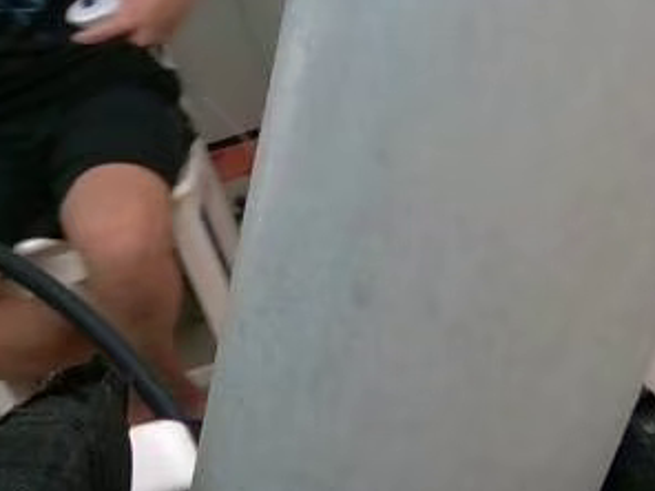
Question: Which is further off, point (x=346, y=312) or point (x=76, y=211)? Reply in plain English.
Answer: The farther one is point (x=76, y=211).

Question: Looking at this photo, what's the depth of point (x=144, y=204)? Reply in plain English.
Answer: It's 1021 millimetres away.

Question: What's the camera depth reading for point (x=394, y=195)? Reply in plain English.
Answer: Roughly 65 millimetres from the viewpoint.

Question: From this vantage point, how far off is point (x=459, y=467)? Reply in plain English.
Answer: It's roughly 68 millimetres from the lens.

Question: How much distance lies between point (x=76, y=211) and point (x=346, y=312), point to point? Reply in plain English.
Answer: Close to 1004 millimetres.

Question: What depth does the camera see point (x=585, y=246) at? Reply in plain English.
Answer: The camera is 65 millimetres from point (x=585, y=246).

